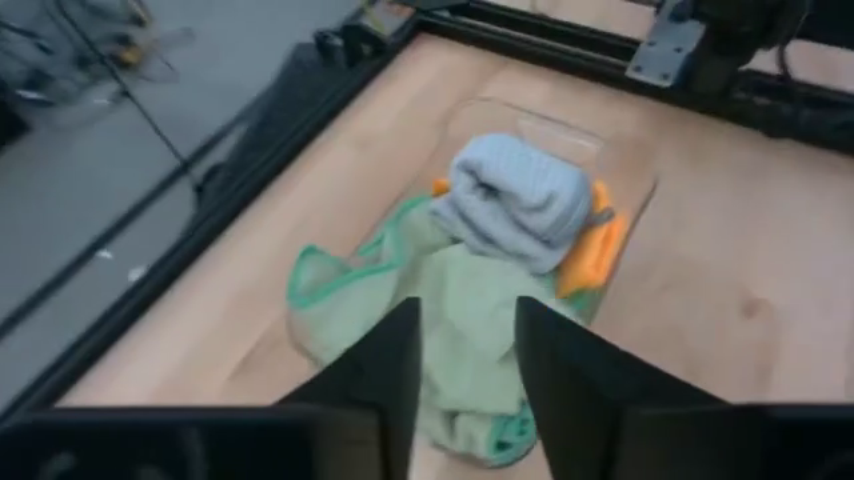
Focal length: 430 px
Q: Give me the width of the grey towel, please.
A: 0.096 m.
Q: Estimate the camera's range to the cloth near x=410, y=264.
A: 0.296 m.
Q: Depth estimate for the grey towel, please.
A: 0.290 m.
